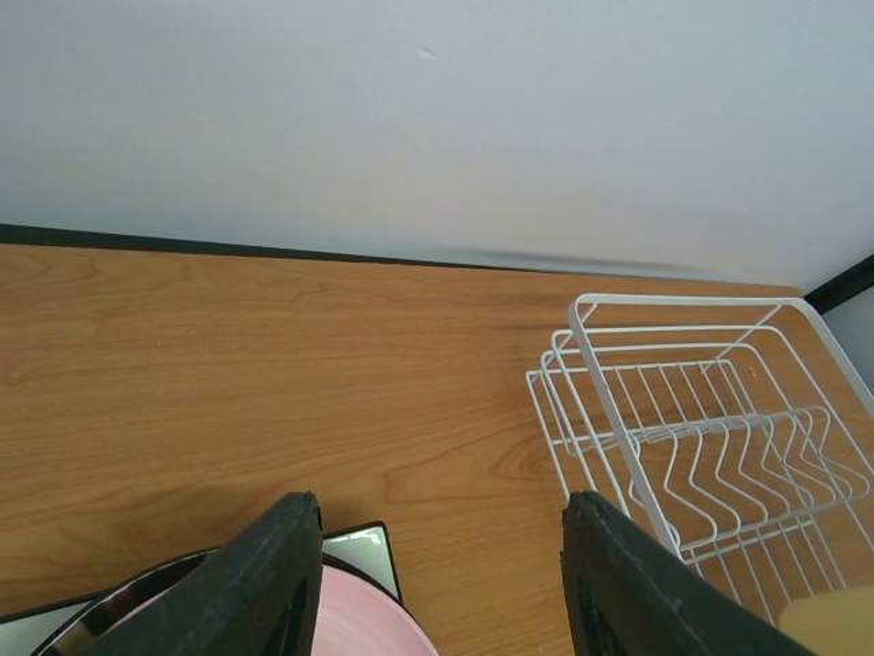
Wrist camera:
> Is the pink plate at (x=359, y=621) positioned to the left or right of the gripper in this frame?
Left.
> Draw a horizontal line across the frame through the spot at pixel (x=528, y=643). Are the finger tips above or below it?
Above.
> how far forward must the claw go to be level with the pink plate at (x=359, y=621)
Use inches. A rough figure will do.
About 5 inches.
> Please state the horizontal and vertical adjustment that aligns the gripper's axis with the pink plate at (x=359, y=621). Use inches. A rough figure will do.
2 inches to the left; 7 inches down.
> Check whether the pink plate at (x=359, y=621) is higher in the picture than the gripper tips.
No.
